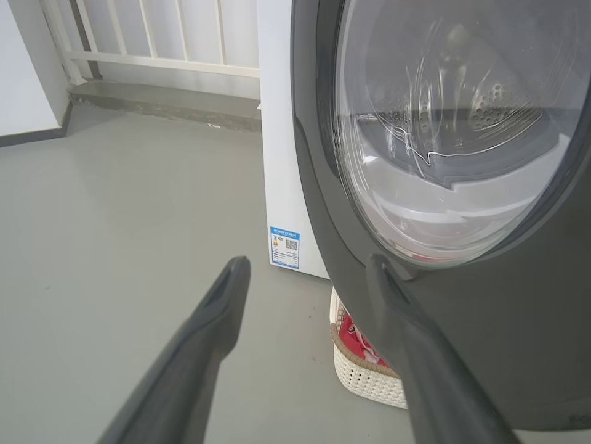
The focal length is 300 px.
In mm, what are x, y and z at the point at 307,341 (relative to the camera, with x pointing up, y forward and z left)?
(-242, 609, -24)

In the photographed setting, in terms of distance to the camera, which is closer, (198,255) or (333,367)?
(333,367)

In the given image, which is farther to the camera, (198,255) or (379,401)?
(198,255)

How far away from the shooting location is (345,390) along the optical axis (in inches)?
20.85

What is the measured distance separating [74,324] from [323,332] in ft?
1.705

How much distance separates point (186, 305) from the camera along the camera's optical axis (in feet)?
2.182

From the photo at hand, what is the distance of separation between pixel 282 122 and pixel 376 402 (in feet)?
1.661

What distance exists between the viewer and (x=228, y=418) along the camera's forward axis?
496 mm

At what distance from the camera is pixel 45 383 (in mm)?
531

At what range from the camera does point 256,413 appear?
50.2cm

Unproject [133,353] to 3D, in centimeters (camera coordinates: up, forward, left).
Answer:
(-25.2, 57.9, 31.0)

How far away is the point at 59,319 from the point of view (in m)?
0.637

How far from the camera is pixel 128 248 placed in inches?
32.12

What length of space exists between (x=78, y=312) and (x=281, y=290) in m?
0.441

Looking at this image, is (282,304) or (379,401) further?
(282,304)

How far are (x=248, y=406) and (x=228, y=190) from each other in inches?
26.51

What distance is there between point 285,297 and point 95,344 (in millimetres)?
393

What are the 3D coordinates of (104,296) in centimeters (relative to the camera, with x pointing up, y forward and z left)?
(-17.0, 69.0, 43.7)

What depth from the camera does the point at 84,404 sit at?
0.505m

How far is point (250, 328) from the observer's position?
633 mm

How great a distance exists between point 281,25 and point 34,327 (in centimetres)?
74.8
